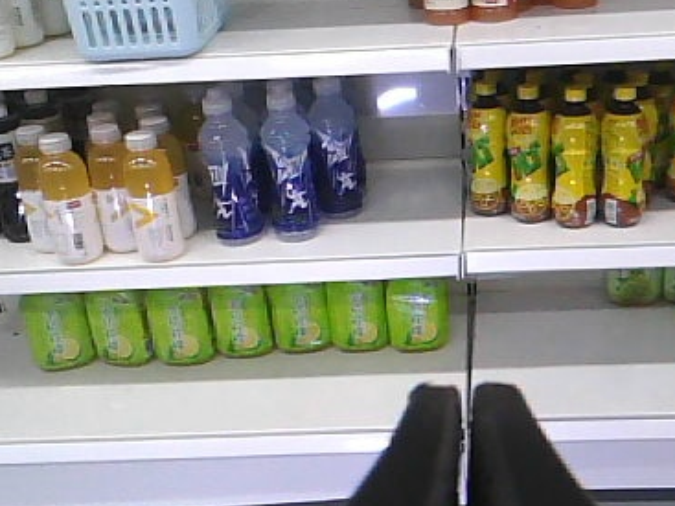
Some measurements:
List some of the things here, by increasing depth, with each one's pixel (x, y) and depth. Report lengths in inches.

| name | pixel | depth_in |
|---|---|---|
| blue bottle | [225, 144] | 51.0 |
| blue bottle | [286, 137] | 51.0 |
| blue bottle | [339, 164] | 54.8 |
| green can | [116, 319] | 58.2 |
| green can | [179, 319] | 58.4 |
| green can | [56, 324] | 58.6 |
| green can | [418, 313] | 58.7 |
| green can | [240, 313] | 58.9 |
| green can | [300, 324] | 59.8 |

